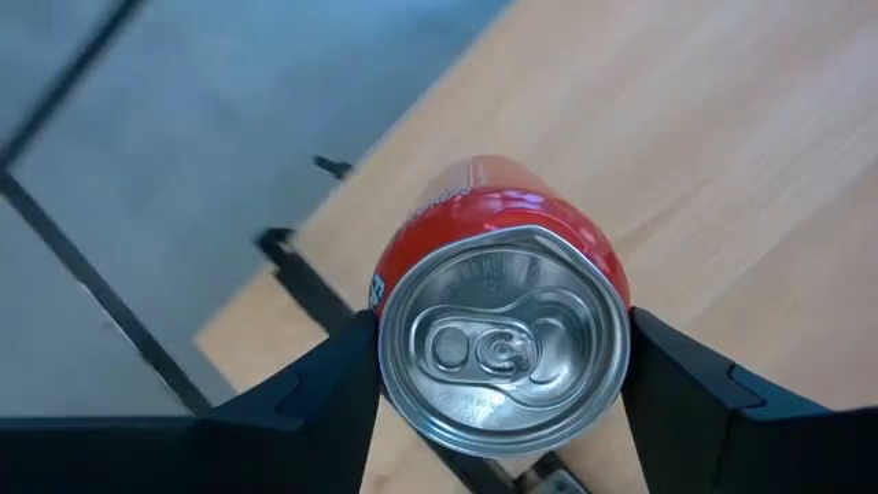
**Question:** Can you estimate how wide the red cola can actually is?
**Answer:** Approx. 5.8 centimetres

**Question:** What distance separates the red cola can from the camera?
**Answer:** Approx. 9.3 centimetres

